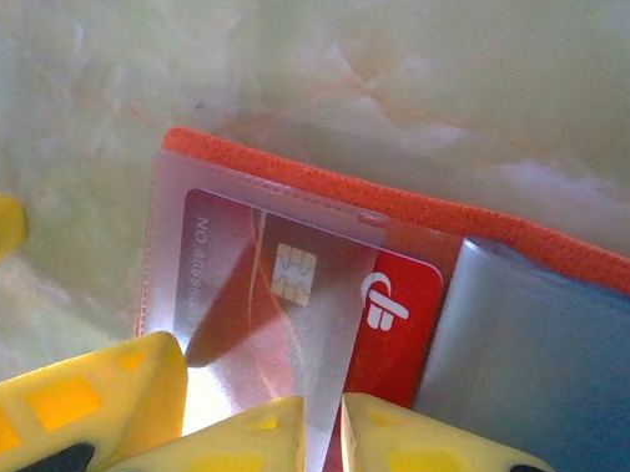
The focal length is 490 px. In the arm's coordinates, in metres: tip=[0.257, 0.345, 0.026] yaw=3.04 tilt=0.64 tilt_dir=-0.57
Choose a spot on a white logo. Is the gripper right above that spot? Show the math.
White logo: at (381, 314)
Spot straight below the gripper: (332, 411)
Gap right in the image ≈ 0.010 m
Gap up in the image ≈ 0.021 m
Image right, in the arm's axes = (cos(yaw), sin(yaw)) = (cos(3.04), sin(3.04)) = (-0.995, 0.101)
Image up, in the arm's axes = (-sin(yaw), cos(yaw)) = (-0.101, -0.995)
Move = gap right × image right + gap up × image up = 0.010 × (-0.995, 0.101) + 0.021 × (-0.101, -0.995) = (-0.012, -0.020) m
Goal = tip + move = (0.257, 0.345) + (-0.012, -0.020) = (0.245, 0.325) m
Length of the move = √((-0.012)² + (-0.020)²) = 0.023 m
Lined up (within 0.02 m)? 0.023 ≥ 0.02, so no
